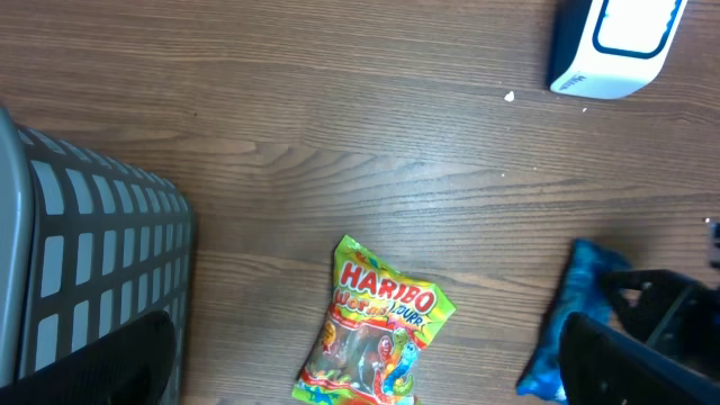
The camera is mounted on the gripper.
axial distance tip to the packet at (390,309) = 8.6 inches
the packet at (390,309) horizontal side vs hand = right
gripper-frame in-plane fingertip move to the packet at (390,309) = right 1.1 inches, down 7.5 inches
